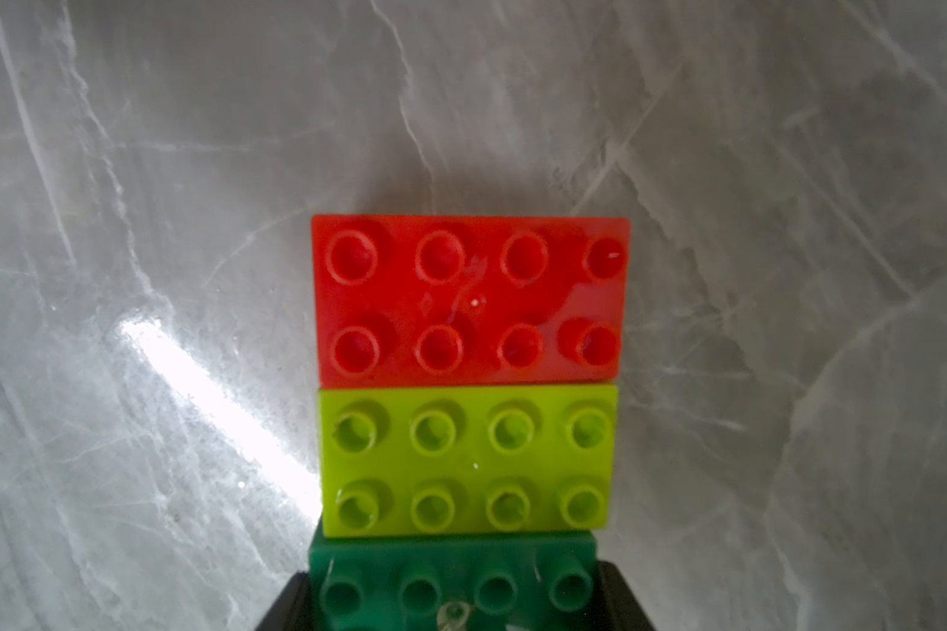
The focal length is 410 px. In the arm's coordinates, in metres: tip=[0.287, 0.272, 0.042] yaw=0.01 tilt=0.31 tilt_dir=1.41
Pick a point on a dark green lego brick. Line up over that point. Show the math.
Dark green lego brick: at (427, 606)
Spot straight below the gripper: (424, 596)
Gap right in the picture ≈ 0.000 m
Gap up in the picture ≈ 0.005 m, after correcting for the viewing angle (in raw pixels, the point is below the landing spot)
Picture right, in the arm's axes = (cos(yaw), sin(yaw)) = (cos(0.01), sin(0.01)) = (1.000, 0.010)
Picture up, in the arm's axes = (-sin(yaw), cos(yaw)) = (-0.010, 1.000)
Move = gap right × picture right + gap up × picture up = 0.000 × (1.000, 0.010) + 0.005 × (-0.010, 1.000) = (0.000, 0.005) m
Goal = tip + move = (0.287, 0.272) + (0.000, 0.005) = (0.287, 0.277) m
Distance to move = √(0.000² + 0.005²) = 0.005 m
Lined up to begin with (within 0.02 m)? 0.005 < 0.02, so yes
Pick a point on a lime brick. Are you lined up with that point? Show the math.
Lime brick: at (435, 459)
Spot straight below the gripper: (424, 596)
Gap right in the picture ≈ 0.002 m
Gap up in the picture ≈ 0.033 m
Picture right, in the arm's axes = (cos(yaw), sin(yaw)) = (cos(0.01), sin(0.01)) = (1.000, 0.010)
Picture up, in the arm's axes = (-sin(yaw), cos(yaw)) = (-0.010, 1.000)
Move = gap right × picture right + gap up × picture up = 0.002 × (1.000, 0.010) + 0.033 × (-0.010, 1.000) = (0.002, 0.033) m
Goal = tip + move = (0.287, 0.272) + (0.002, 0.033) = (0.289, 0.305) m
Distance to move = √(0.002² + 0.033²) = 0.033 m
Lined up (within 0.02 m)? 0.033 ≥ 0.02, so no
